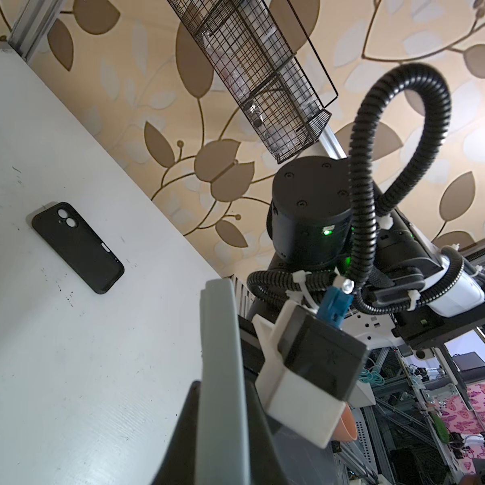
Question: Tell me if the black phone case near (81,248) is wider than 0.05 meters. Answer yes or no.
Answer: Yes.

Question: So how far away from us is the black phone case near (81,248) in this picture? Give it in metres. Leave out the unit.
Answer: 0.443

